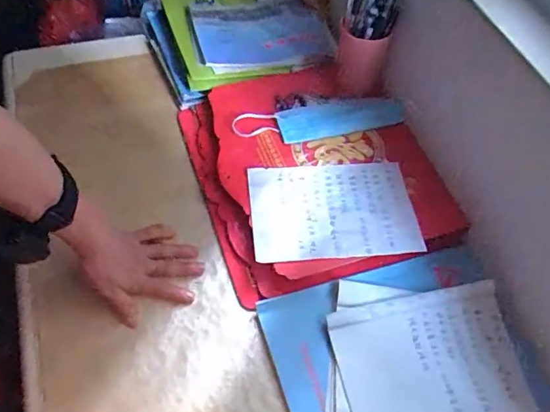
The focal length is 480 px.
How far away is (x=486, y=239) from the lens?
1.918 feet

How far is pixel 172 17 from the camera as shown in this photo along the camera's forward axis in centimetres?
77.6

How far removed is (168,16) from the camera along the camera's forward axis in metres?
0.78

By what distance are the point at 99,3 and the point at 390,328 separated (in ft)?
3.12

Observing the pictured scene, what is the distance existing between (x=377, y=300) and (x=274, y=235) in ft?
0.47

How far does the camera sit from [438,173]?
0.63 meters

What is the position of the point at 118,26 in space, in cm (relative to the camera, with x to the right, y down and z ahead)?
(-29.7, -34.2, 91.4)

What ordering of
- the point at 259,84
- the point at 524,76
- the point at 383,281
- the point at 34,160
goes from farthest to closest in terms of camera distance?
the point at 259,84
the point at 383,281
the point at 524,76
the point at 34,160

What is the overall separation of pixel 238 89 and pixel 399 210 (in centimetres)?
29.8

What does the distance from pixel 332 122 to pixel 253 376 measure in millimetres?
358

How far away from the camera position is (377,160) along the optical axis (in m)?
0.66

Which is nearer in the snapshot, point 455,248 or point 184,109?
point 455,248

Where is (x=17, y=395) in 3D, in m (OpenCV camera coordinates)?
(-0.258, 0.190, 0.479)

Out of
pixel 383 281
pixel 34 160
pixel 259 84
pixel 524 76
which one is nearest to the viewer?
pixel 34 160

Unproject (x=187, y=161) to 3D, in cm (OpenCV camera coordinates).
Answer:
(-12.6, -6.4, 69.4)

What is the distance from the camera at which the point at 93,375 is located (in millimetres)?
507

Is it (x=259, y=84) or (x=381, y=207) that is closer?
(x=381, y=207)

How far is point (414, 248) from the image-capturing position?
1.912 feet

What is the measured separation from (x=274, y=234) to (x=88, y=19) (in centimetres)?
79.2

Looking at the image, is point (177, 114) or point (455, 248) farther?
point (177, 114)

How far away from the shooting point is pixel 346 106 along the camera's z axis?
27.25 inches

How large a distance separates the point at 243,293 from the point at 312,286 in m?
0.08

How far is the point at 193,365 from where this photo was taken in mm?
522
